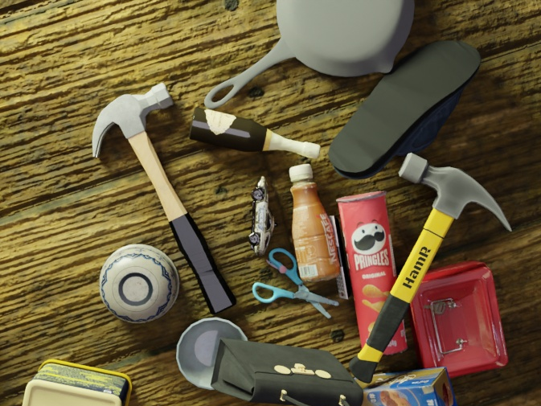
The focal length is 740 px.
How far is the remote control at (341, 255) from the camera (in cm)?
108.7
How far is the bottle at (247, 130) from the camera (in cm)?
103.9
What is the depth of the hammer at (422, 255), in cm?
102.3
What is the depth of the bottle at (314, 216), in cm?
106.0
